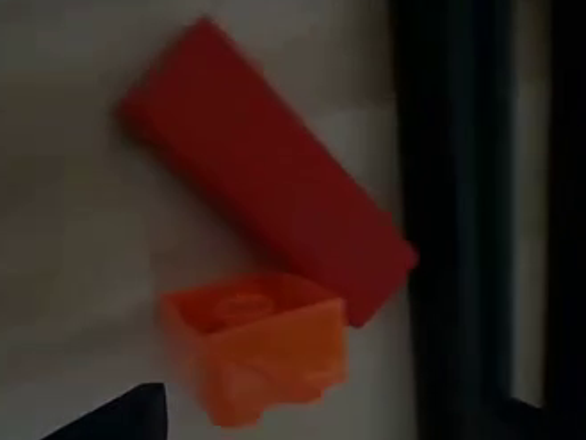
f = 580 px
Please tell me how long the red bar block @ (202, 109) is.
7.4 cm

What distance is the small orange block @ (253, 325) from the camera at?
11.3 cm

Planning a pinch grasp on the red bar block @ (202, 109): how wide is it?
2.5 cm

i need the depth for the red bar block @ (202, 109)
11.4 cm

